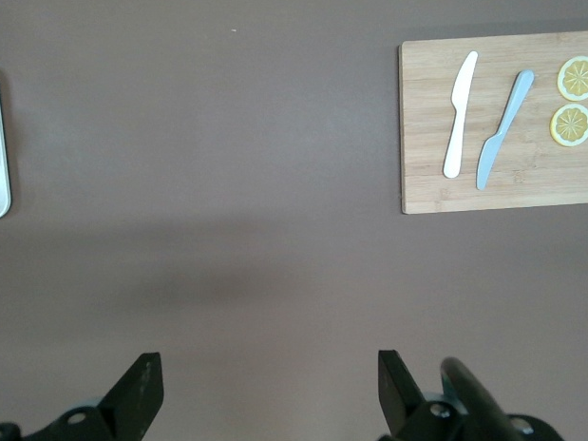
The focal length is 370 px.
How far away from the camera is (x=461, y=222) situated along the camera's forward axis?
0.55 m

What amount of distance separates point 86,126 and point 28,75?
0.333 ft

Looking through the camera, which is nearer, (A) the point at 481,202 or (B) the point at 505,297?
(A) the point at 481,202

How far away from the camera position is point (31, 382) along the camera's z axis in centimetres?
56.6

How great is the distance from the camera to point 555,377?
584 mm

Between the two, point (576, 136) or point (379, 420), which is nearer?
point (576, 136)

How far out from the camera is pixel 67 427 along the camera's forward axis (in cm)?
9.9

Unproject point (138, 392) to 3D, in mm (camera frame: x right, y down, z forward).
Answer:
(-54, 59, 126)

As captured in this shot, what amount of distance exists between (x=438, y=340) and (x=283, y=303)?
0.25 m

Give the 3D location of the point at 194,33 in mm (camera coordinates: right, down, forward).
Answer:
(-137, -256, 503)

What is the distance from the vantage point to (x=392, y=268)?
1.817ft

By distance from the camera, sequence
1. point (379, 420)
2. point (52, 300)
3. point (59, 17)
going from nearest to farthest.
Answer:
point (59, 17) < point (52, 300) < point (379, 420)

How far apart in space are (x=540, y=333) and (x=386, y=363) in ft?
1.89

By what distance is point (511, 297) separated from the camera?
0.56m

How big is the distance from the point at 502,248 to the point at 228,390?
1.564ft

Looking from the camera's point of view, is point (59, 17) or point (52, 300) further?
point (52, 300)

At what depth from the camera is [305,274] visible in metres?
0.55

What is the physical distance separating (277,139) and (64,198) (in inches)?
12.66

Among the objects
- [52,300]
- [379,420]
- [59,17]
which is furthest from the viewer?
[379,420]

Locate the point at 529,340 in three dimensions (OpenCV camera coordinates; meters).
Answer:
(0.372, 0.190, 0.574)

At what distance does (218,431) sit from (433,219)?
18.71 inches

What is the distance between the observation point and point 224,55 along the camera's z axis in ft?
1.67

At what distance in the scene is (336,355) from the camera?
571mm
